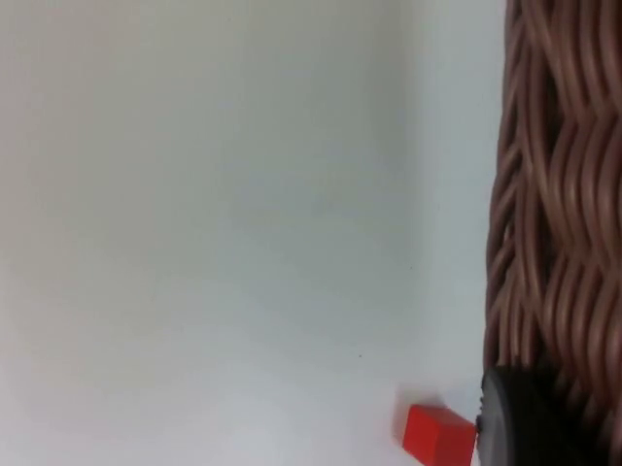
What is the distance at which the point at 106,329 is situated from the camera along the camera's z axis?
11.22 inches

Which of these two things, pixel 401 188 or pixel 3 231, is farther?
pixel 401 188

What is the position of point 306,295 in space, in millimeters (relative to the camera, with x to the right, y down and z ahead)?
(-4, 29, 326)

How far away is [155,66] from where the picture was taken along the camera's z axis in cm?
28.3

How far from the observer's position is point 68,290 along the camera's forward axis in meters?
0.277

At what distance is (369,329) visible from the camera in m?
0.344

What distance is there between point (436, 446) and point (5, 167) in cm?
26.2

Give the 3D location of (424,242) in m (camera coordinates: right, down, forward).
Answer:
(0.065, -0.001, 0.353)

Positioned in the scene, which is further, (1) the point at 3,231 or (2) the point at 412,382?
(2) the point at 412,382

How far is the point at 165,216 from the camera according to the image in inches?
11.46

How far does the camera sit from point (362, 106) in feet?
1.078

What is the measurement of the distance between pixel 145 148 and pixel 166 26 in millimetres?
58

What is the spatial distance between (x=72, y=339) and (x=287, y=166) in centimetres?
13.5

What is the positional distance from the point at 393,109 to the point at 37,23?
0.182m

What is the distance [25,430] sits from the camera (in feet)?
0.903

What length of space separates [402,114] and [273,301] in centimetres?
12.9

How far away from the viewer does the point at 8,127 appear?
26.1 cm

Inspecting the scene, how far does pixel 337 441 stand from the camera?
34.3cm

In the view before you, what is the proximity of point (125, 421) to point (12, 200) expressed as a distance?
0.384 ft

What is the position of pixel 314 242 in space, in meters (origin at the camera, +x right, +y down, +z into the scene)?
(0.000, -0.001, 0.325)

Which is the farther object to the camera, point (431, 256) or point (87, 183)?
point (431, 256)
